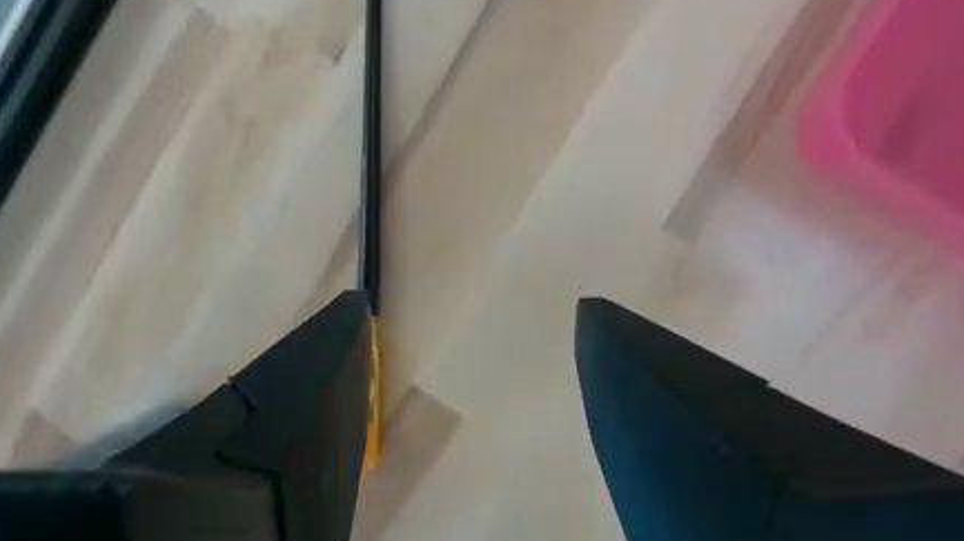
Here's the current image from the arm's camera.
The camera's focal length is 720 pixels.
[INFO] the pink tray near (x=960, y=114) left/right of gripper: right
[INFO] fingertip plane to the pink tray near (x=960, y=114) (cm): 13.1
